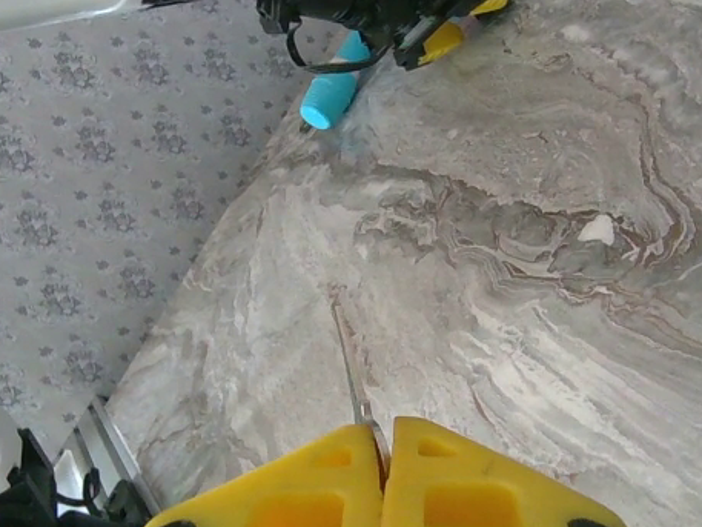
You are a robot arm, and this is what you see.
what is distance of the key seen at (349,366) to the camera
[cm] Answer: 41.3cm.
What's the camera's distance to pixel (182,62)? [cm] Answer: 74.4cm.
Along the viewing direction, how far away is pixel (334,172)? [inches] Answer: 22.9in.
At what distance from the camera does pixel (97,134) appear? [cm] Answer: 70.6cm.
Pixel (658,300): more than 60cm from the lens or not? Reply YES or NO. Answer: NO.
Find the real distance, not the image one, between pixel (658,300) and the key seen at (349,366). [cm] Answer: 20.8cm.
